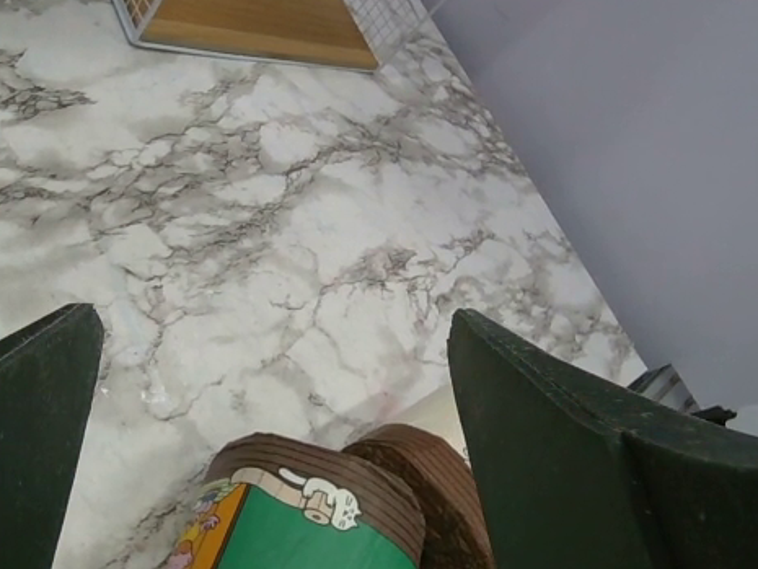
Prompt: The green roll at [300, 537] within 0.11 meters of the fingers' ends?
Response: no

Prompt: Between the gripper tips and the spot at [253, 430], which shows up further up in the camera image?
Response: the gripper tips

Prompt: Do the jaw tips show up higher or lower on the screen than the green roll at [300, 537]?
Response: higher

